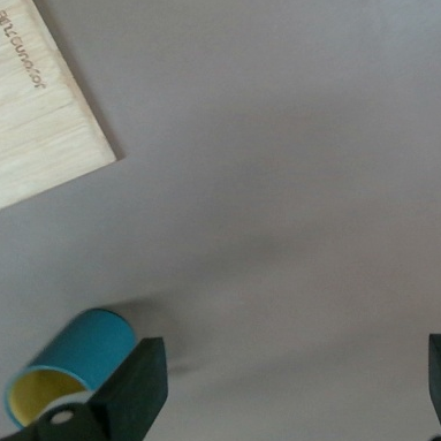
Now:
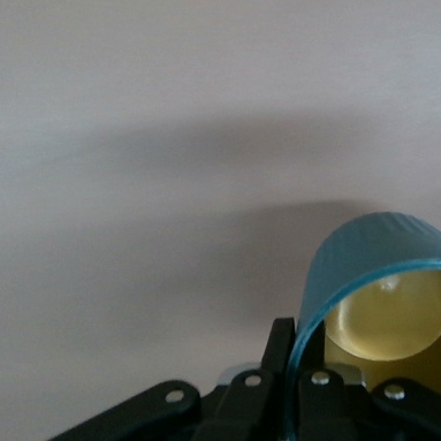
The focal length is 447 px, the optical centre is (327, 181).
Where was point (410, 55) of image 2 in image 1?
out of view
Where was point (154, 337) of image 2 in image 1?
[330, 102]
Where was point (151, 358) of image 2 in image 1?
[331, 118]
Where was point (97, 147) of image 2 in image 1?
out of view
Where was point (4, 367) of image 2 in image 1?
[233, 158]
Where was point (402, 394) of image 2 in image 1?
on the gripper
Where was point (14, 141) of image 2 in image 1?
out of view
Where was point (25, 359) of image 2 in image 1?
[246, 148]
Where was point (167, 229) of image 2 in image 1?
[320, 19]
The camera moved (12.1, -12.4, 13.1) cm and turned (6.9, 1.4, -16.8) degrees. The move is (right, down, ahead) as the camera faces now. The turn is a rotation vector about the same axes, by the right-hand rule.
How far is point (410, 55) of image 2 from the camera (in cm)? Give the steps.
Same point in image 1: out of view, so can't triangulate
Depth ≈ 26.2 cm
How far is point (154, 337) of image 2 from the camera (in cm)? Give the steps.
Same point in image 1: (330, 102)
Lens distortion: small
Without the rotation = (330, 102) rotated by (-6.9, -1.4, 16.8) degrees = (334, 158)
Parallax in x = 334 - 154 = 180 px
Pixels from centre = 334 - 327 = 7 px
Depth = (focal length * move right - pixels from centre * move ahead) / parallax = (447 * 12.1 - 7 * 13.1) / 180 = (5408.7 - 91.7) / 180 = 5317 / 180 = 29.5 cm
